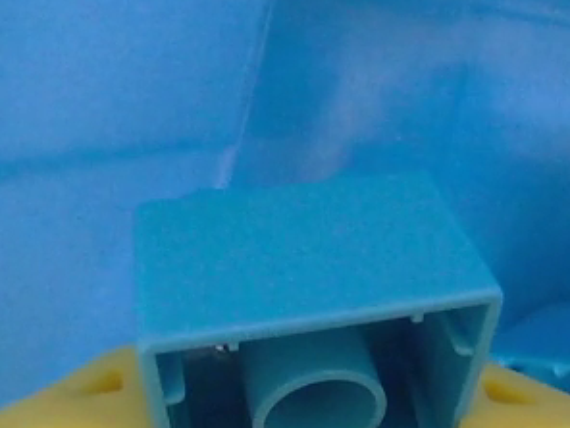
I need the actual distance from the light blue brick located at (314, 324) to the spot at (74, 353), not the on-screen one. Answer in inches.
Answer:
Roughly 2.8 inches.
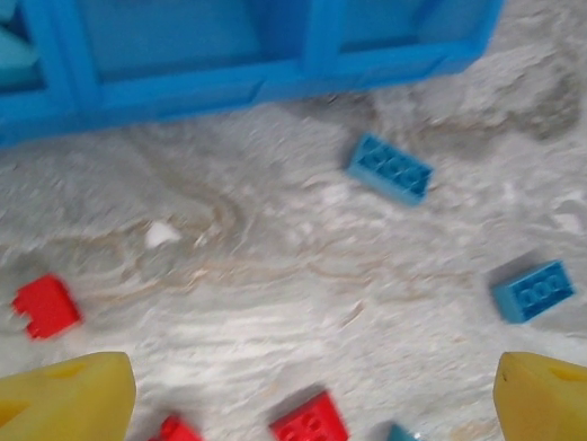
I need the actual distance from the red square brick located at (308, 431) to the spot at (11, 294), not the on-screen one. Answer in inches.
Answer:
Roughly 7.8 inches.
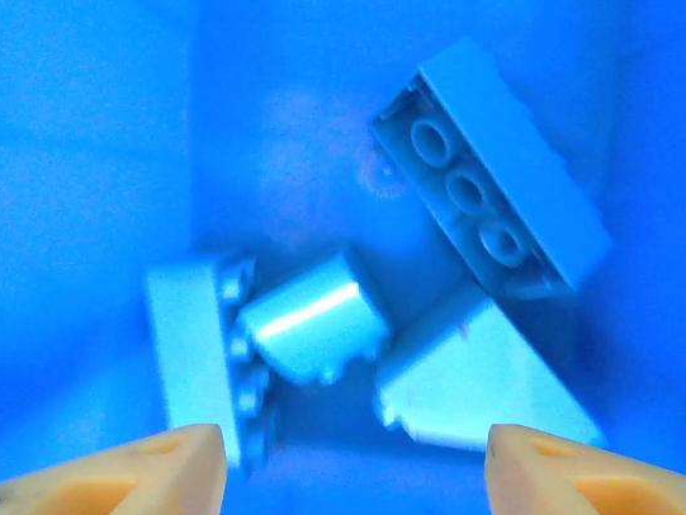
I need the actual distance from the light blue bricks located at (316, 321) to the spot at (469, 409), not the on-screen one. Answer in inches.
Answer:
Roughly 1.8 inches.
